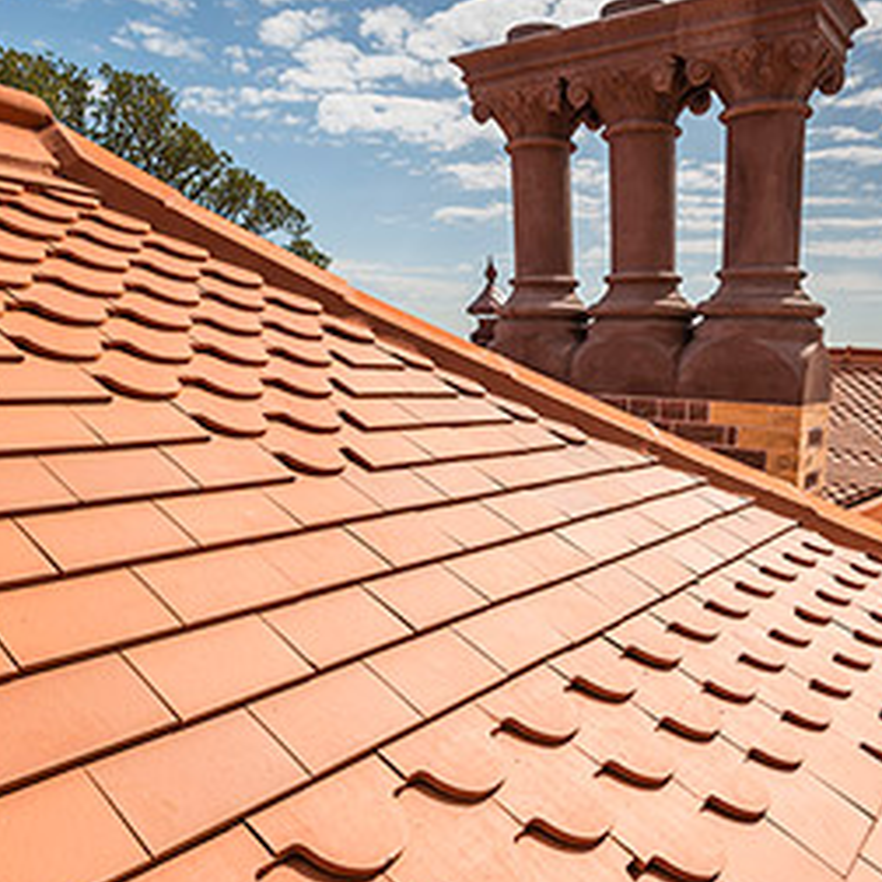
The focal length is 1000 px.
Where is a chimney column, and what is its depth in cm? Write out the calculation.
Position in the image: (764, 229)
Endpoints: (754, 400), (775, 36)
Apparent span = √((775 − 754)² + (400 − 36)²) = 365 px
True span ≈ 170.0 cm
Distance from the camera = focal length × true span / apparent span = 1000 × 170.0 / 365 = 465.8 cm
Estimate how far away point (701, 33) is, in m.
4.61
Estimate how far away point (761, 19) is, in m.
4.47
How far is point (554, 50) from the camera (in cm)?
506.3
